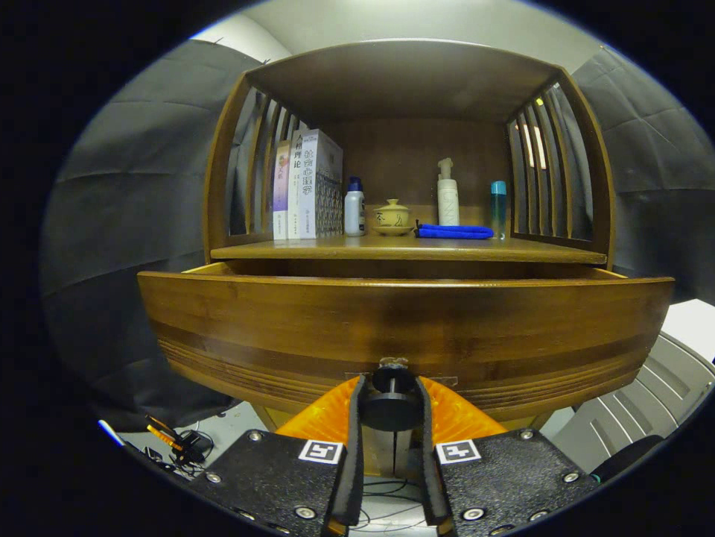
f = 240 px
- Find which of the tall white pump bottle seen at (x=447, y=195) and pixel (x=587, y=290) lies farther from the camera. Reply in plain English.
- Looks like the tall white pump bottle seen at (x=447, y=195).
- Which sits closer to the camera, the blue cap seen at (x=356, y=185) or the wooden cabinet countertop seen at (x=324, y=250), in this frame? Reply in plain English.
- The wooden cabinet countertop is closer to the camera.
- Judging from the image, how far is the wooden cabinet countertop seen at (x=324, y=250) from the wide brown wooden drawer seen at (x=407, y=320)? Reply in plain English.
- Approximately 15.8 cm.
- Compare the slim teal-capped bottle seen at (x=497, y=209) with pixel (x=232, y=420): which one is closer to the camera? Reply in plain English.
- That's the slim teal-capped bottle seen at (x=497, y=209).
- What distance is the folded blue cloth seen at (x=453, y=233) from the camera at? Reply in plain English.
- It's roughly 39.6 cm from the lens.
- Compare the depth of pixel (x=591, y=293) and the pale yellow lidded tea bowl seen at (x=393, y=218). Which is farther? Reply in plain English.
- The pale yellow lidded tea bowl seen at (x=393, y=218).
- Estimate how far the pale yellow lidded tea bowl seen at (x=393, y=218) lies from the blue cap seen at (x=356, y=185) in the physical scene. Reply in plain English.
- Just about 10.9 cm.
